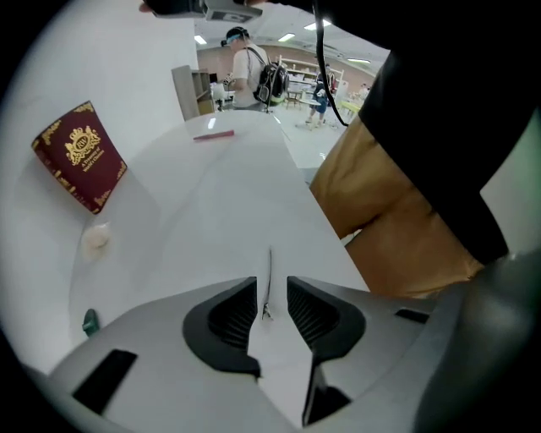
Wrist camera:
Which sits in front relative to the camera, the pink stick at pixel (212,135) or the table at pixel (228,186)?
table
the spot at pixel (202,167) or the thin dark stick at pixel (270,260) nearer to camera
thin dark stick at pixel (270,260)
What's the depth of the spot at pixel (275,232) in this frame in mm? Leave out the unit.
178
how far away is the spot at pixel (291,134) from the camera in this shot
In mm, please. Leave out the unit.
2119
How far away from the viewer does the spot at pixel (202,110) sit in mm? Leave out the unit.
1046
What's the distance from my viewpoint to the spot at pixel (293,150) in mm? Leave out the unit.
1833
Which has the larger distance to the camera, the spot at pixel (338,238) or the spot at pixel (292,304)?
spot at pixel (338,238)
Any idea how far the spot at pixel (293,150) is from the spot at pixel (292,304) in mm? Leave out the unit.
2085
